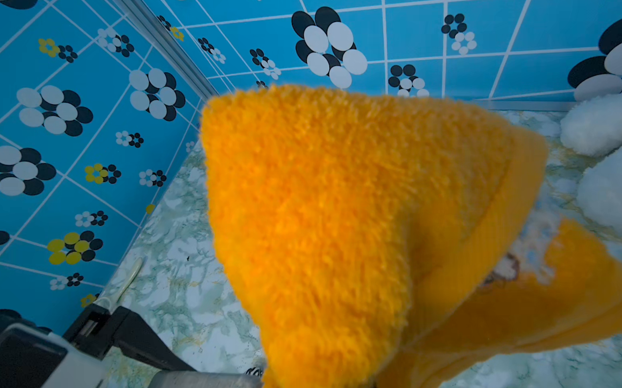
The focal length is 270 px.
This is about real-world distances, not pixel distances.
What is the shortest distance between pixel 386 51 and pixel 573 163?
35.0 centimetres

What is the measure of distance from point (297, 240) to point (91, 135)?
807mm

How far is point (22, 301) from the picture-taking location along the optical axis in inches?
23.01

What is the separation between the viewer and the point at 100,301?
63.4 centimetres

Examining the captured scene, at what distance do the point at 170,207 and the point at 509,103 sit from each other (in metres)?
0.78

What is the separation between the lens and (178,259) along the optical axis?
1.993 ft

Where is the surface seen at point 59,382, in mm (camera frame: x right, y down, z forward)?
(-119, 83, 128)

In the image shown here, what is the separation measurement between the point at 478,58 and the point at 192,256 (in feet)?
2.17

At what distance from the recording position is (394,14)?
463mm

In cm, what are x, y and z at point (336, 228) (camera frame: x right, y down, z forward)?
(0.5, 0.6, 5.1)

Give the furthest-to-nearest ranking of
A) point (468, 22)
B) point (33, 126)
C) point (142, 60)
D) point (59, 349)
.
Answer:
point (142, 60), point (33, 126), point (468, 22), point (59, 349)

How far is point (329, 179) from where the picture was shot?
5.3cm

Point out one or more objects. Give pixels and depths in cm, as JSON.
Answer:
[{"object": "fluffy orange cloth", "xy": [314, 226], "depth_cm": 5.2}]

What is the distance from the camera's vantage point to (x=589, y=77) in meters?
0.41

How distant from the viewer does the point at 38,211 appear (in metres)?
0.59

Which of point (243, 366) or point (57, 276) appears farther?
point (57, 276)

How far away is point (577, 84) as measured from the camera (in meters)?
0.43
